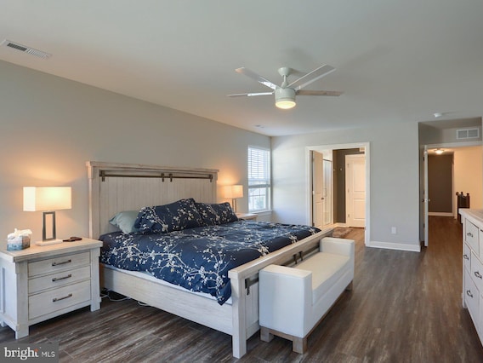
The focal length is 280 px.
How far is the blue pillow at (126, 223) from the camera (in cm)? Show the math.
Endpoints: (108, 221), (135, 221)
Actual size: about 32.2 cm
Size in the image = 135 - 108 = 27 px
Depth = focal length * actual size / size in the image = 280 * 32.2 / 27 = 333.9 cm
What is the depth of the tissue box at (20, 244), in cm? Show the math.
Endpoints: (6, 243), (30, 243)
Actual size: about 21.5 cm
Size in the image = 30 - 6 = 24 px
Depth = focal length * actual size / size in the image = 280 * 21.5 / 24 = 250.8 cm
